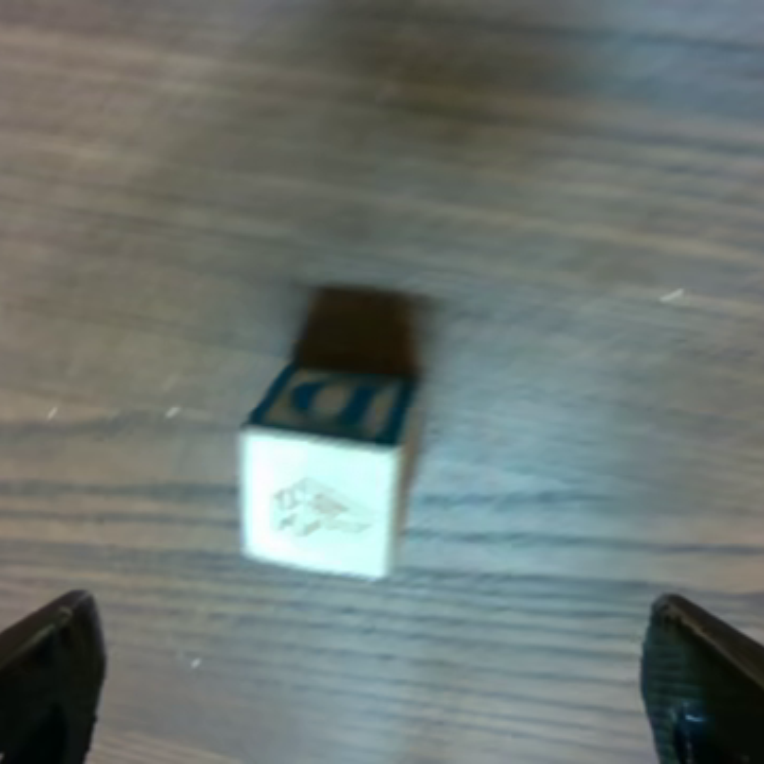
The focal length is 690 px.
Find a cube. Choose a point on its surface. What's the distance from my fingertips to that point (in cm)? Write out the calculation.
Where the fingertips would meet: at (368, 632), depth ≈ 9.5 cm
Cube: at (325, 431), depth ≈ 12.8 cm
Ahead = object depth − fingertip depth = 12.8 − 9.5 = 3.3 cm
Right of the fingertips ≈ -0.8 cm
Down from the fingertips ≈ -2.5 cm
Distance = √(ahead² + right² + down²) = √(3.3² + (-0.8)² + (-2.5)²) = 4.2 cm
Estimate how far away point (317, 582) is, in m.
0.178
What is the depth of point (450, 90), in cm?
12.3
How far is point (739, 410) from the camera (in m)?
0.138
